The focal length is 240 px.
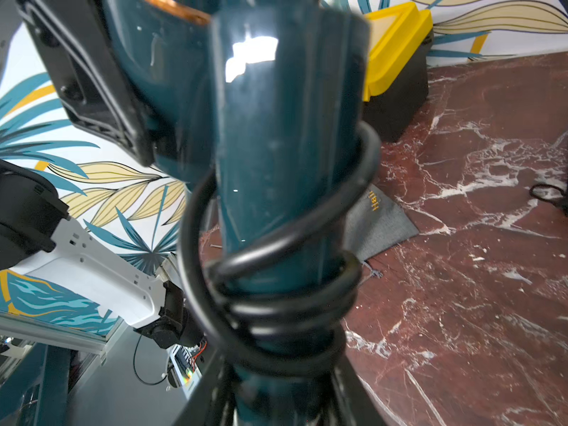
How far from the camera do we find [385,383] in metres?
0.318

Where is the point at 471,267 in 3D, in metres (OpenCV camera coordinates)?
(0.255, 0.069, 0.333)

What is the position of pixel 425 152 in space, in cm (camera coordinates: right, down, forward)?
(26.9, -10.8, 46.2)

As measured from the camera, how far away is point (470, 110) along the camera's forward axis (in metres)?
0.457

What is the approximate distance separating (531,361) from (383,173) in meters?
0.323

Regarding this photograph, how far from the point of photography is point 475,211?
36.6cm

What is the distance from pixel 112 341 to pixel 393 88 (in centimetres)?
89.4

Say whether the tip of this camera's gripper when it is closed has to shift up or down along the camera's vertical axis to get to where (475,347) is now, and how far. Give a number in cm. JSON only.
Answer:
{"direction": "down", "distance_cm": 9.9}

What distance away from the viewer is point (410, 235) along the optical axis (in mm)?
395

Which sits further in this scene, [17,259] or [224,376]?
[17,259]

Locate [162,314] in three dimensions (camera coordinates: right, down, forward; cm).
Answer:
(-19.9, 15.5, 38.8)

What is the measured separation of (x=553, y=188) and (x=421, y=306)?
23.0 centimetres

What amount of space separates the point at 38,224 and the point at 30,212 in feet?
0.043

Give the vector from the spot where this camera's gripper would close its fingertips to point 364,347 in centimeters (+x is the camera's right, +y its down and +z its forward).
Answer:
(11.7, 13.1, 25.5)

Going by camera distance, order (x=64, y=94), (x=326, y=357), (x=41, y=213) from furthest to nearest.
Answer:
(x=41, y=213) > (x=64, y=94) > (x=326, y=357)

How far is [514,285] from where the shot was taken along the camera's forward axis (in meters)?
0.302

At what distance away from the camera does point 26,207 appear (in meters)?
0.250

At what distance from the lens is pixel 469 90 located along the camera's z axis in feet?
1.575

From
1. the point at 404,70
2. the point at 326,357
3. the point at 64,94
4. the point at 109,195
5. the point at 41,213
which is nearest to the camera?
the point at 326,357

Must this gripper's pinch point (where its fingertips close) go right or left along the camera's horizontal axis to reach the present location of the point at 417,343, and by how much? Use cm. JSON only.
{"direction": "right", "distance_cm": 17.8}

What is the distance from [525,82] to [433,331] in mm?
437

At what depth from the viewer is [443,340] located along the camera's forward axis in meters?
0.310

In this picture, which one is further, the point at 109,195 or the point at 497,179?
the point at 109,195

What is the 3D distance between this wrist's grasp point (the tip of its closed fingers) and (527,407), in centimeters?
32.2

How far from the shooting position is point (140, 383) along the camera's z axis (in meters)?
0.531

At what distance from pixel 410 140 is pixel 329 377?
0.520 m

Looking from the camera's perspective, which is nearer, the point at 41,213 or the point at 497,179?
the point at 41,213
